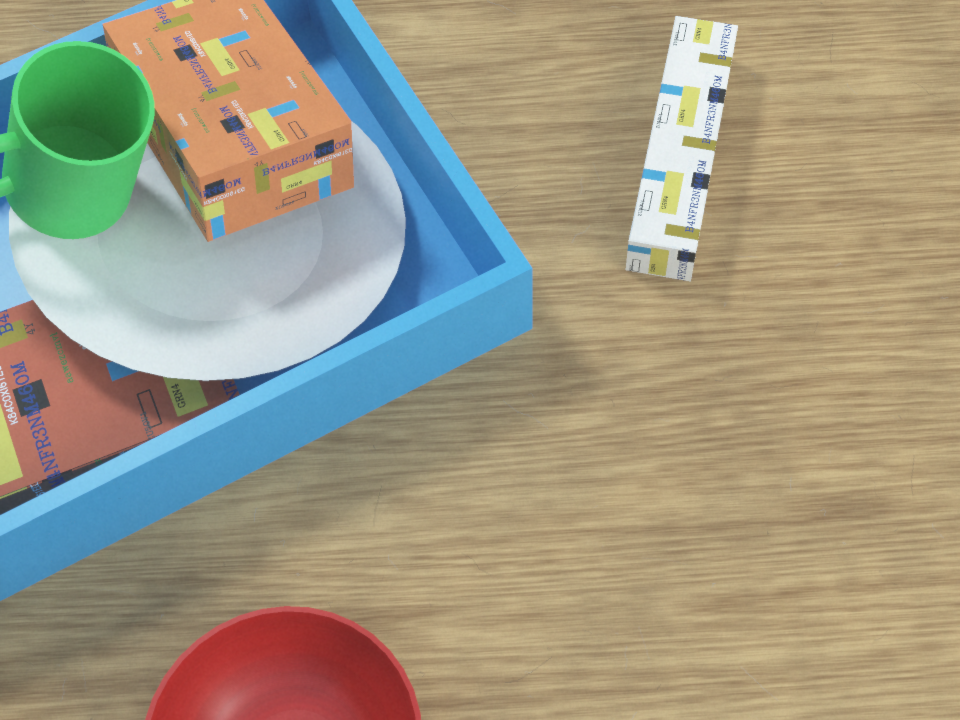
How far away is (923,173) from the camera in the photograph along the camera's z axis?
3.405ft

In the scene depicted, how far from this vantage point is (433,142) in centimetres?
96.9

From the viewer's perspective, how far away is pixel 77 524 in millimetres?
894

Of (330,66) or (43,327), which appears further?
(330,66)

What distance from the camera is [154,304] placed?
3.167 feet

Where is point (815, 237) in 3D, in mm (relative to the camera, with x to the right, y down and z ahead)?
(216, -79, 1018)

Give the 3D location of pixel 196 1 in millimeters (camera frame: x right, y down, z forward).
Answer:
(-181, -229, 1009)

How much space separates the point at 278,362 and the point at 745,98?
372 millimetres

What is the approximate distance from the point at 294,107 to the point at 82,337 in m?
0.186

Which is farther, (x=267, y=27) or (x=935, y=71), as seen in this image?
(x=935, y=71)

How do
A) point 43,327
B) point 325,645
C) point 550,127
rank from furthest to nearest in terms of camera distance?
point 550,127 → point 43,327 → point 325,645

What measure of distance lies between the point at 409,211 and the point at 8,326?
0.263m

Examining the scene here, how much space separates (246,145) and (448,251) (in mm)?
156

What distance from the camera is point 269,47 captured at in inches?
38.76

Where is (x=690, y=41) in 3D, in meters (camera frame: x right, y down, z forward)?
(0.139, -0.211, 1.046)

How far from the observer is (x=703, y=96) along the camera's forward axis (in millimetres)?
1025

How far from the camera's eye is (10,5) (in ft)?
3.689

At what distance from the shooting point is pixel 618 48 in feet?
3.582

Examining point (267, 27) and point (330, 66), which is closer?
point (267, 27)

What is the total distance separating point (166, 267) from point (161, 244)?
0.018m

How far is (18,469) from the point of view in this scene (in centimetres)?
93.0

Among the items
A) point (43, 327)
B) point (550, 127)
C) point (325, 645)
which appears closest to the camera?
point (325, 645)

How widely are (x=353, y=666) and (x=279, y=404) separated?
153mm
